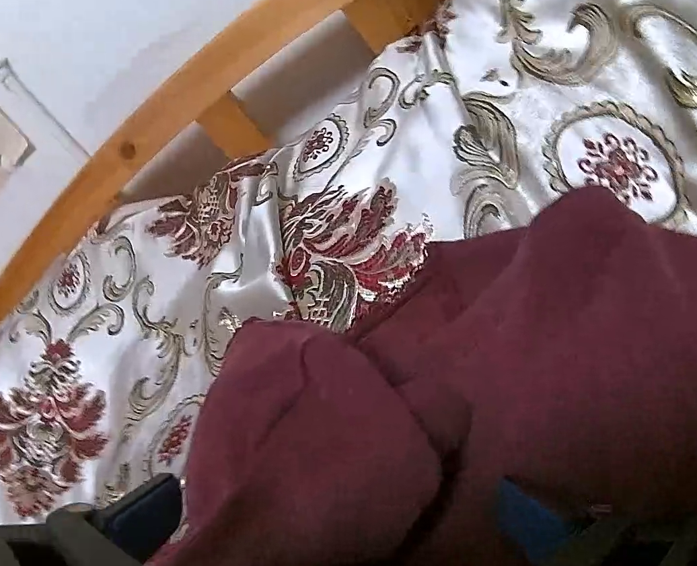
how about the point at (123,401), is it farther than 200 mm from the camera Yes.
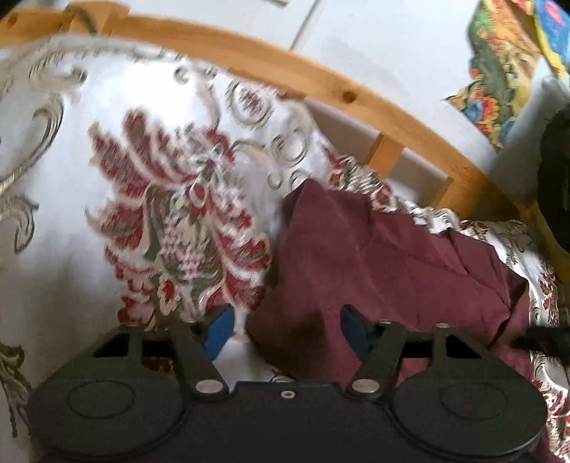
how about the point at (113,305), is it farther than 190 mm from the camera No.
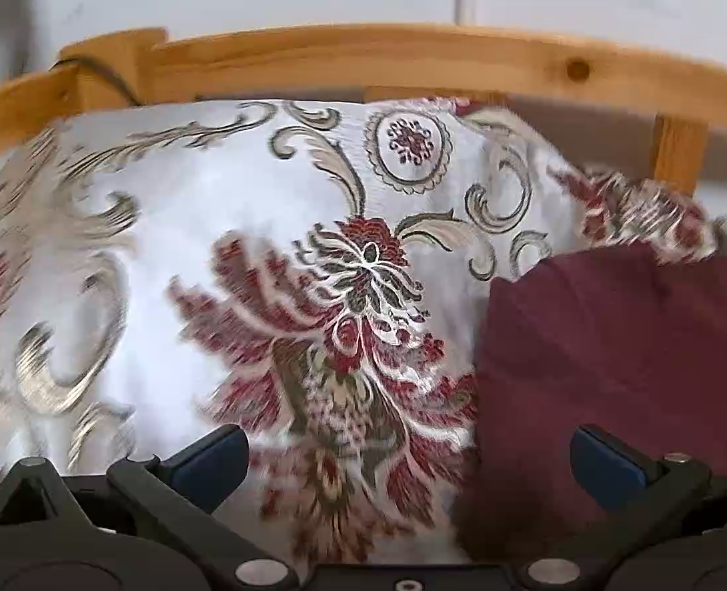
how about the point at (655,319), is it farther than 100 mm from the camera Yes.
